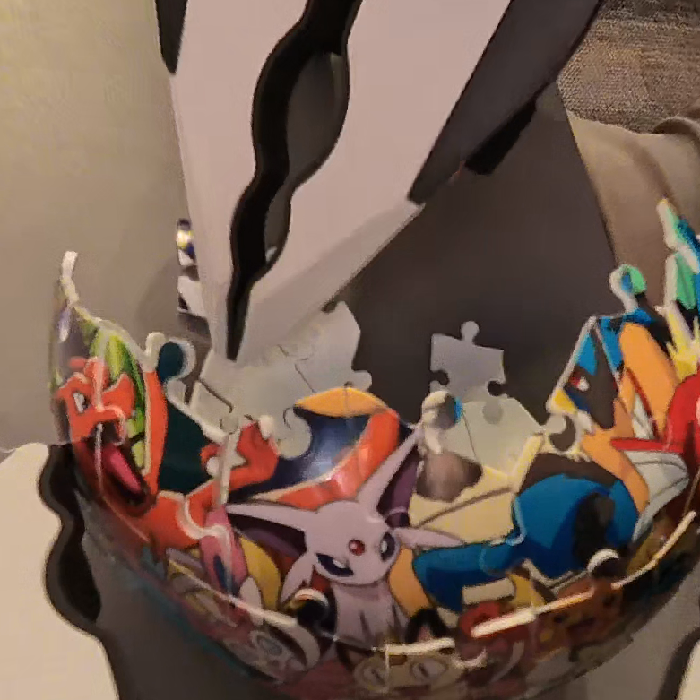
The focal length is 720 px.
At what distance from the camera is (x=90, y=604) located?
100 millimetres

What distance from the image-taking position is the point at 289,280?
170 millimetres

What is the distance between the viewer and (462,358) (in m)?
0.235

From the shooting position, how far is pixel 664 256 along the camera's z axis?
0.392 ft

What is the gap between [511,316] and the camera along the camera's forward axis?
25.0 cm

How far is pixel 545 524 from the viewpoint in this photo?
0.325 ft

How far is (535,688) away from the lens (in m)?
0.113

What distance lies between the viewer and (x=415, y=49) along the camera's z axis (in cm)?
15.0

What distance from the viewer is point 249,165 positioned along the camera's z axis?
0.166 m
